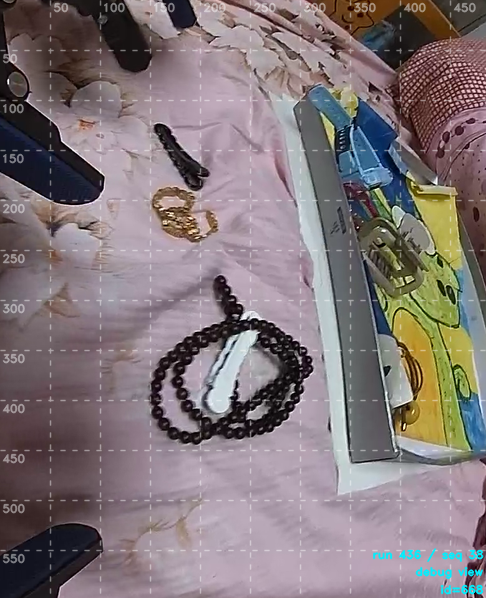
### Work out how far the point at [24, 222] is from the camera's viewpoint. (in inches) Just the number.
6.1

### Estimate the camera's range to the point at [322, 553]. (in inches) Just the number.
6.8

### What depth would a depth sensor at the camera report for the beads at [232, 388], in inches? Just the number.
7.2

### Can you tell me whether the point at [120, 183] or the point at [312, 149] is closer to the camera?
point at [120, 183]

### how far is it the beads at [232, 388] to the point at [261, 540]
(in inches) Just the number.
3.0

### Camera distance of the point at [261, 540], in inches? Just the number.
6.1

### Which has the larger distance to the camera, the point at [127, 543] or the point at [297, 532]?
point at [297, 532]

